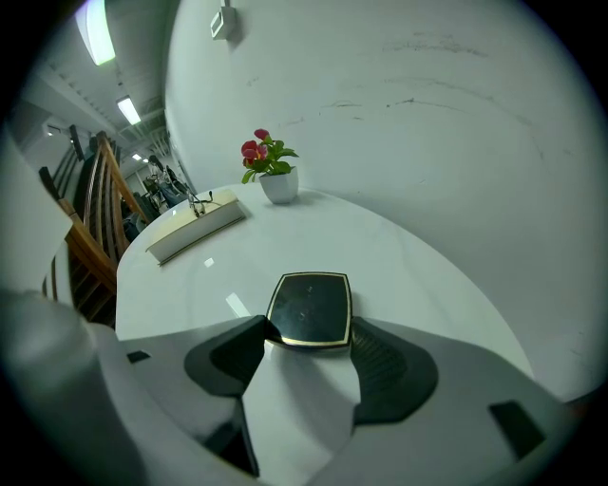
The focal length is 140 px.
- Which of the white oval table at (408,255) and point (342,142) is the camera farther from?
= point (342,142)
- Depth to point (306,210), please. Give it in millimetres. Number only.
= 283
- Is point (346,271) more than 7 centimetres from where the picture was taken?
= Yep.
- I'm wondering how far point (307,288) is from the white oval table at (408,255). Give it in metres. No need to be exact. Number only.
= 0.14
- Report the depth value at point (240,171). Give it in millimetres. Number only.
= 582
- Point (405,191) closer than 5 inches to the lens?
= Nope.
